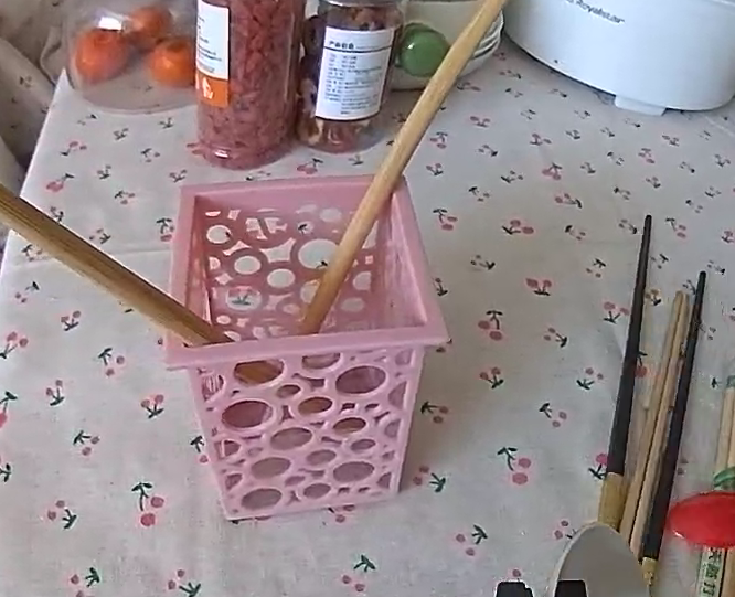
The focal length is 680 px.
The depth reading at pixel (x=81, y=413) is 275 millimetres.
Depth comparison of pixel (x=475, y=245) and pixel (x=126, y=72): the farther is pixel (x=126, y=72).
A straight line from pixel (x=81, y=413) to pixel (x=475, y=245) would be 217 millimetres long.
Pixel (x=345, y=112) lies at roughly 388 millimetres from the camera.
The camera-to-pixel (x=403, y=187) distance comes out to 231 millimetres.
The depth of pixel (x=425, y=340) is 183 millimetres.
